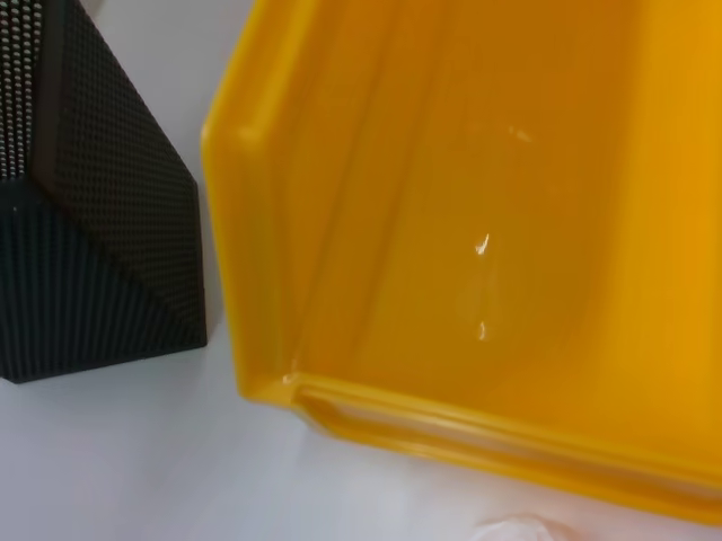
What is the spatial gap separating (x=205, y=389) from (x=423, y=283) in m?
0.09

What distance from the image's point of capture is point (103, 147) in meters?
0.19

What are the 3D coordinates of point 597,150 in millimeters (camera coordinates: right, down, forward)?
(86, -46, 258)

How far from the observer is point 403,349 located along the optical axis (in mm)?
232

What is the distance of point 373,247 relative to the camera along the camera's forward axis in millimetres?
231

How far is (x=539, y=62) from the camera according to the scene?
0.28 m

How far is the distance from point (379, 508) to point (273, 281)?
96 mm

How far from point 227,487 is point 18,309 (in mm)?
85

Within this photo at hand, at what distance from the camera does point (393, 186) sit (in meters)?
0.24

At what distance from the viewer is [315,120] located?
16.1 cm

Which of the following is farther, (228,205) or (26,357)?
(26,357)

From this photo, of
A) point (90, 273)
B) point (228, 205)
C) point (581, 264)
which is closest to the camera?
point (228, 205)

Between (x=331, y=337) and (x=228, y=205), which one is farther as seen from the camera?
(x=331, y=337)

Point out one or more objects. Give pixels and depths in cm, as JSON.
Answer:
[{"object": "bright yellow plastic trash can", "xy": [474, 225], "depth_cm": 25.0}]

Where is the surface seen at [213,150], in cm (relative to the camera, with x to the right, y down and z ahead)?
(-3.0, -2.4, 13.4)

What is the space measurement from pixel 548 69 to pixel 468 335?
0.12 meters

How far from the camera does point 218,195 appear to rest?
0.455 feet

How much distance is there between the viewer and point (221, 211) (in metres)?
0.14
